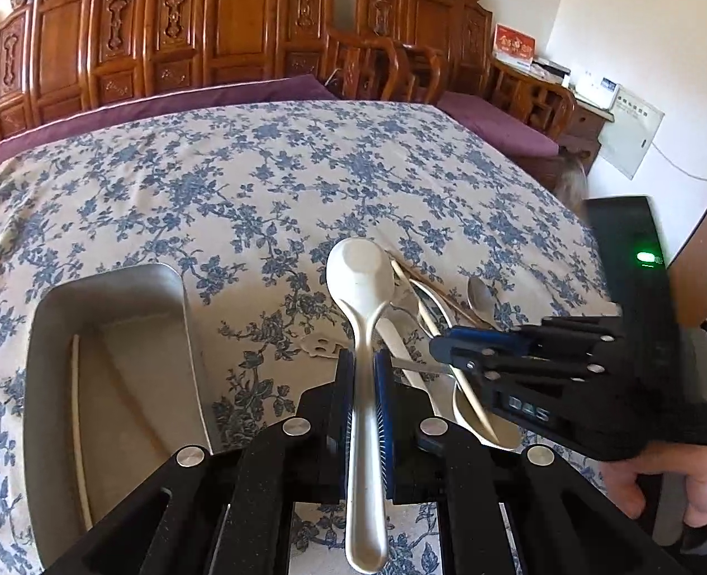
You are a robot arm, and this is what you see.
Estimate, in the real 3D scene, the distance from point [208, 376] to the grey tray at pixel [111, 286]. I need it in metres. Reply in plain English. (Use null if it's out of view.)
The distance separating point [208, 376] and the grey tray at pixel [111, 286] is roughly 0.099 meters.
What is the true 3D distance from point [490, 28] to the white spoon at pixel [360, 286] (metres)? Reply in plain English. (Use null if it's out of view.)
The distance separating point [490, 28] and the white spoon at pixel [360, 286] is roughly 1.781 meters.
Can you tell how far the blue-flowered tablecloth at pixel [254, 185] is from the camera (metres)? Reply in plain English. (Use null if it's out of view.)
The image puts the blue-flowered tablecloth at pixel [254, 185] at a depth of 0.389 meters.
